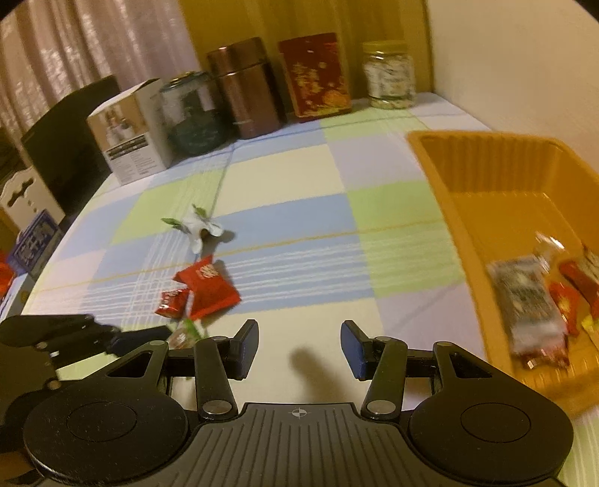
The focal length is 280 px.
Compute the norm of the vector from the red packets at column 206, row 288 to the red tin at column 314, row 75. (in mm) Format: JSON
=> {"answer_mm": 419}
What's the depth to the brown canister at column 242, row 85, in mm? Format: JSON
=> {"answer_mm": 429}
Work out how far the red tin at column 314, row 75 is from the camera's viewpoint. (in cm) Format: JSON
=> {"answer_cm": 42.4}
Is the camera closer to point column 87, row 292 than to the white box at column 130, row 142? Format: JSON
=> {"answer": true}
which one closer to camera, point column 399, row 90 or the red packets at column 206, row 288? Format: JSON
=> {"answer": "red packets at column 206, row 288"}
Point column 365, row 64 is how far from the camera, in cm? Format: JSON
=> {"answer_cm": 43.0}
